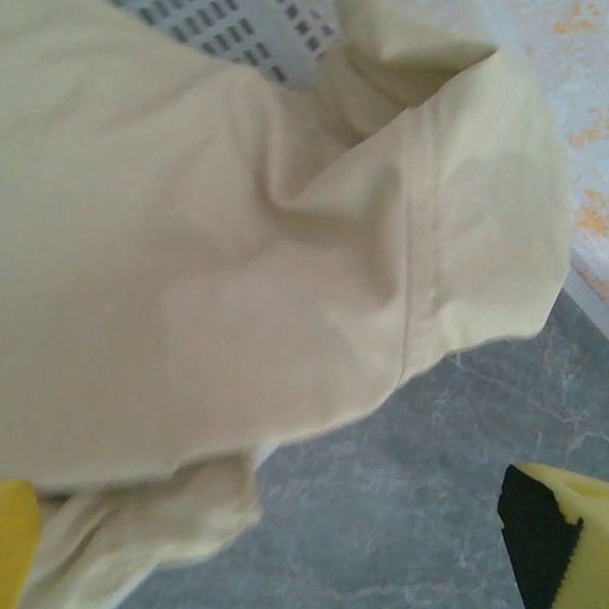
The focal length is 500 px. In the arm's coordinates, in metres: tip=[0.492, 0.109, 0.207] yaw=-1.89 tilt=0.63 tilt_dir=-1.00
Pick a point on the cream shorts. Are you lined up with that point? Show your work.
Cream shorts: at (178, 254)
Where the gripper would land if lowered vertically: (181, 425)
Gap right in the picture ~ 0.010 m
Gap up in the picture ~ 0.058 m
Picture right, in the arm's axes = (cos(yaw), sin(yaw)) = (cos(-1.89), sin(-1.89)) = (-0.314, -0.949)
Picture up, in the arm's axes = (-sin(yaw), cos(yaw)) = (0.949, -0.314)
Move = gap right * picture right + gap up * picture up = 0.010 * (-0.314, -0.949) + 0.058 * (0.949, -0.314) = (0.052, -0.028) m
Target = tip + move = (0.492, 0.109) + (0.052, -0.028) = (0.544, 0.081) m
Length of the move = sqrt(0.052**2 + (-0.028)**2) = 0.059 m
Lined up (within 0.02 m)? 0.059 >= 0.02, so no
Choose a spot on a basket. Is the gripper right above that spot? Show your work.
Basket: at (229, 26)
Where the gripper would land if lowered vertically: (181, 425)
Gap right in the picture ~ 0.058 m
Gap up in the picture ~ 0.199 m
Picture right, in the arm's axes = (cos(yaw), sin(yaw)) = (cos(-1.89), sin(-1.89)) = (-0.314, -0.949)
Picture up, in the arm's axes = (-sin(yaw), cos(yaw)) = (0.949, -0.314)
Move = gap right * picture right + gap up * picture up = 0.058 * (-0.314, -0.949) + 0.199 * (0.949, -0.314) = (0.171, -0.118) m
Target = tip + move = (0.492, 0.109) + (0.171, -0.118) = (0.663, -0.009) m
Length of the move = sqrt(0.171**2 + (-0.118)**2) = 0.208 m
Lined up (within 0.02 m)? 0.208 >= 0.02, so no
